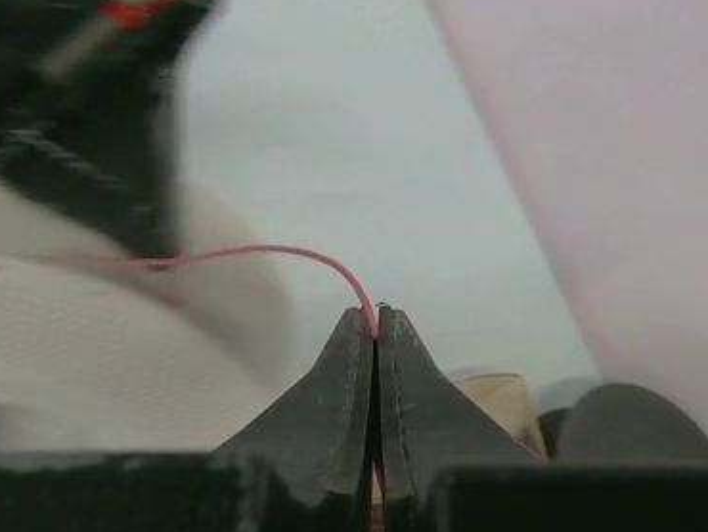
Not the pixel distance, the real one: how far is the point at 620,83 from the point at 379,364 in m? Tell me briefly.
Somewhere around 0.625 meters.
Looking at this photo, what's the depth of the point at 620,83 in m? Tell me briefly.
About 0.661 meters from the camera.
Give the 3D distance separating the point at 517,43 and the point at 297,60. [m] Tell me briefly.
0.228 meters
